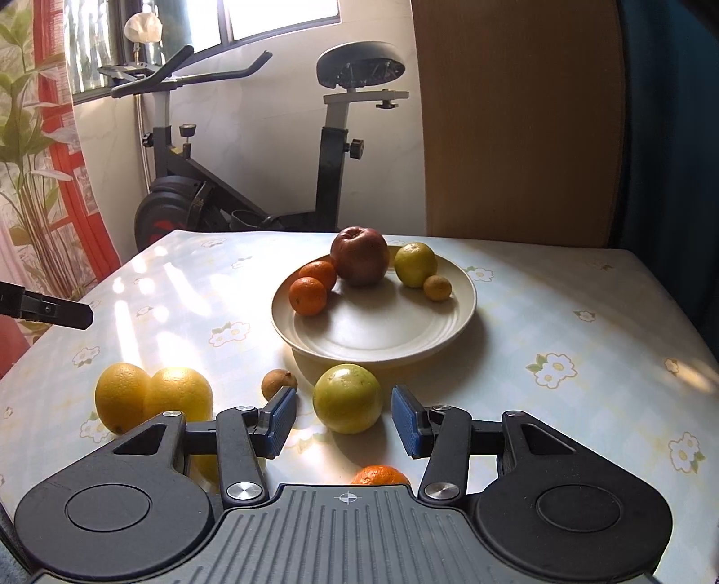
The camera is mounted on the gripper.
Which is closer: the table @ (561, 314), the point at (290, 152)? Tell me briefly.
Of the table @ (561, 314) and the point at (290, 152), the shallower in depth is the table @ (561, 314).
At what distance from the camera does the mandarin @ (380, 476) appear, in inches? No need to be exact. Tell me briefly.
Seen from the camera, the mandarin @ (380, 476) lies at a depth of 7in.
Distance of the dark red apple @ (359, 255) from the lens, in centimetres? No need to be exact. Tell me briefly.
The camera sees the dark red apple @ (359, 255) at a depth of 34cm.
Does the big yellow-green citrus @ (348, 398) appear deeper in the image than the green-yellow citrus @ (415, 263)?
No
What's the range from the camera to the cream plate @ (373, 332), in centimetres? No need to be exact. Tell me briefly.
The camera sees the cream plate @ (373, 332) at a depth of 31cm.
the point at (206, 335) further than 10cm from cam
Yes
